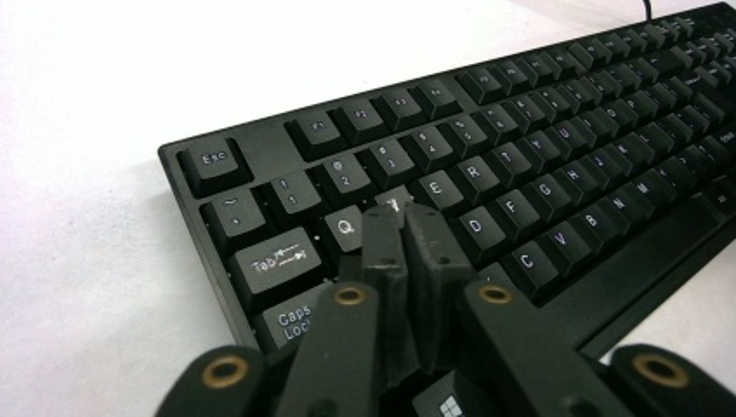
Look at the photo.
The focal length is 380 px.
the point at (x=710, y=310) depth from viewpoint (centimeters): 15.7
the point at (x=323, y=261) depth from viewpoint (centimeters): 11.4
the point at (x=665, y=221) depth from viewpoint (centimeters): 15.2
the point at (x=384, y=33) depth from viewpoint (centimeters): 21.3
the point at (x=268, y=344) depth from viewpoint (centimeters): 9.8
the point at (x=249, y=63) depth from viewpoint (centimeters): 17.8
